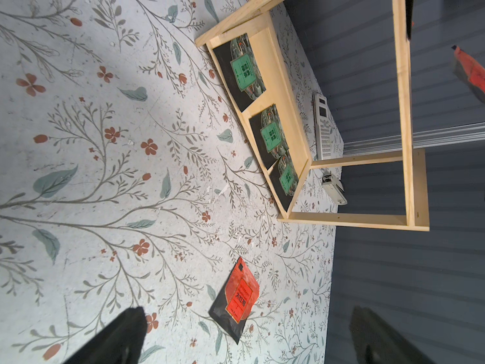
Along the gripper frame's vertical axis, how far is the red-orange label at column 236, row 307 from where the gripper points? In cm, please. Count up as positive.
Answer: -19.6
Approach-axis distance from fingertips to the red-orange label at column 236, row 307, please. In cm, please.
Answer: 15.4
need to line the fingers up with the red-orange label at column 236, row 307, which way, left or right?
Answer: left
